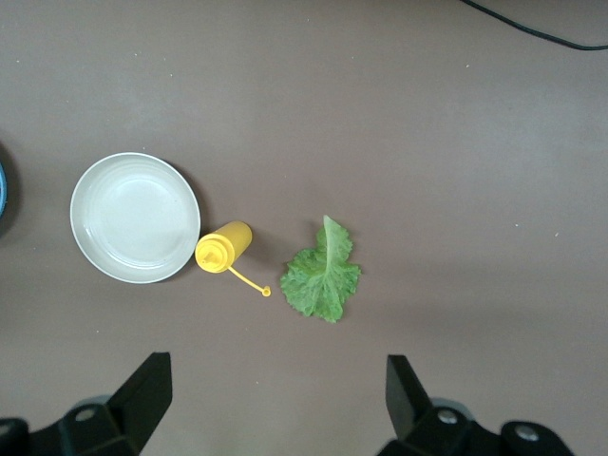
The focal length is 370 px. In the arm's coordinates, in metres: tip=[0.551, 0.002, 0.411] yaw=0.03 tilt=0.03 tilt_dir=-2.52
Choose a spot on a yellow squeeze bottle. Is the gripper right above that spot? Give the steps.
Yellow squeeze bottle: pixel (222, 246)
Spot straight below the gripper: (303, 232)
Gap right in the image: about -0.090 m
Gap up in the image: about 0.006 m, ignoring height (the point only appears below the landing spot because of the viewpoint)
Image right, in the arm's axes = (cos(yaw), sin(yaw)) = (cos(0.03), sin(0.03)) = (1.000, 0.030)
Image up, in the arm's axes = (-sin(yaw), cos(yaw)) = (-0.030, 1.000)
Move = gap right * image right + gap up * image up = -0.090 * (1.000, 0.030) + 0.006 * (-0.030, 1.000) = (-0.090, 0.003) m
Goal = tip + move = (0.551, 0.002) + (-0.090, 0.003) = (0.461, 0.005) m
Distance to move = sqrt((-0.090)^2 + 0.003^2) = 0.090 m
Lined up (within 0.02 m)? 0.090 >= 0.02, so no
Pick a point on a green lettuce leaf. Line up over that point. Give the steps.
Green lettuce leaf: pixel (319, 280)
Spot straight below the gripper: (303, 232)
Gap right in the image: about 0.024 m
Gap up in the image: about -0.071 m
Image right, in the arm's axes = (cos(yaw), sin(yaw)) = (cos(0.03), sin(0.03)) = (1.000, 0.030)
Image up, in the arm's axes = (-sin(yaw), cos(yaw)) = (-0.030, 1.000)
Move = gap right * image right + gap up * image up = 0.024 * (1.000, 0.030) + (-0.071) * (-0.030, 1.000) = (0.026, -0.070) m
Goal = tip + move = (0.551, 0.002) + (0.026, -0.070) = (0.577, -0.068) m
Distance to move = sqrt(0.026^2 + (-0.070)^2) = 0.075 m
Lined up to begin with (within 0.02 m)? 0.075 >= 0.02, so no
